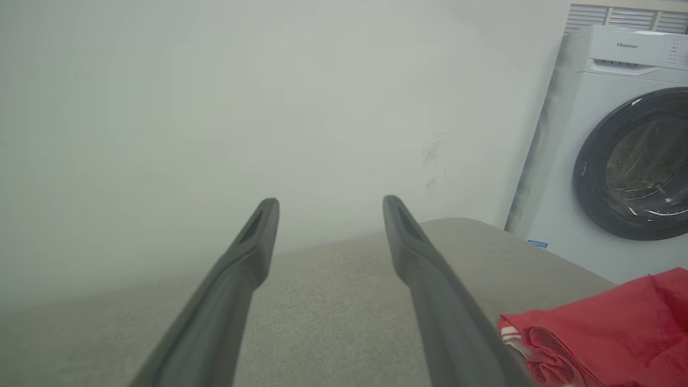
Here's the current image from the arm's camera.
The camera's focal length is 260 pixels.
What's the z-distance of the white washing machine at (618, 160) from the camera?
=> 85.6 cm
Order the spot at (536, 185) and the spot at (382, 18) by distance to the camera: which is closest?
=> The spot at (382, 18)
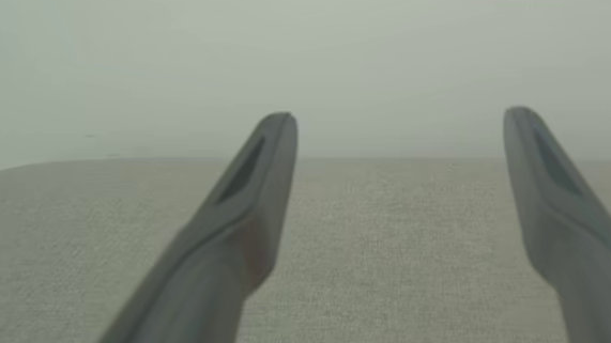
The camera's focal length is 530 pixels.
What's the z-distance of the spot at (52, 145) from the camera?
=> 77.5 cm
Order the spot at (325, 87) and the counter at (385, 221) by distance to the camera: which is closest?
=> The counter at (385, 221)
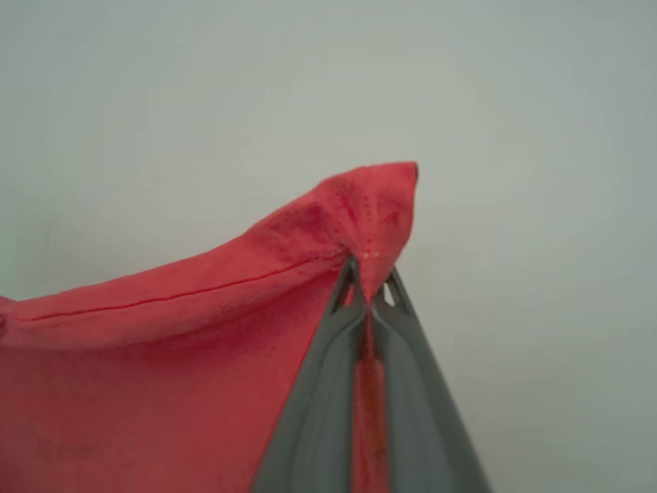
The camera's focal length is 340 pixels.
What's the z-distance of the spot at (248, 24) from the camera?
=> 24.2 cm
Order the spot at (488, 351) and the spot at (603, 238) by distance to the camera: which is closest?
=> The spot at (603, 238)
